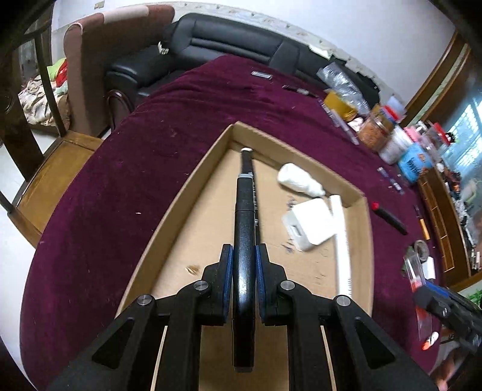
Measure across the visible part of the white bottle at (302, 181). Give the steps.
True size ≈ 2.8 cm
Opposite edges: (296, 192), (308, 172)
Size in the image = √((308 - 296)² + (192 - 172)²) = 23 px
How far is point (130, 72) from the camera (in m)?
0.703
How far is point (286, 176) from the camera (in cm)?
20.2
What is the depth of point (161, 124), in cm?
20.8
